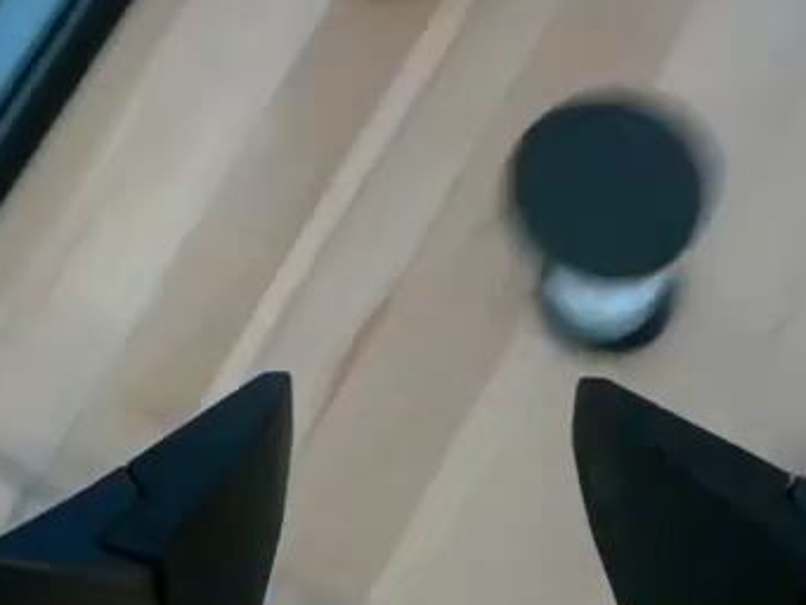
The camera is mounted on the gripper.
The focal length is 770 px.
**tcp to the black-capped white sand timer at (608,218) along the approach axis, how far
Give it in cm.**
7.2 cm

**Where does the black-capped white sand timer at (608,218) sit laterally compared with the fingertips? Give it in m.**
0.046 m to the right

